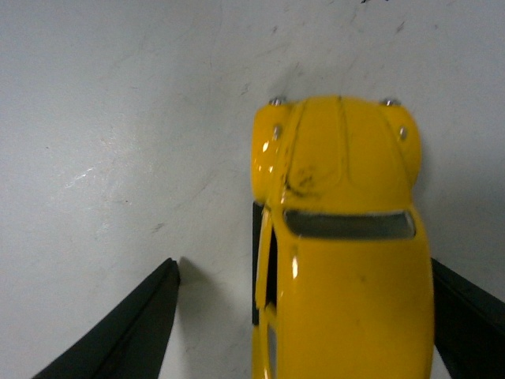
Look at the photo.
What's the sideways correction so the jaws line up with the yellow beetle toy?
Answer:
12 mm to the right.
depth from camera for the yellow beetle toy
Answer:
70 mm.
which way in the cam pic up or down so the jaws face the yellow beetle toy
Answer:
Up.
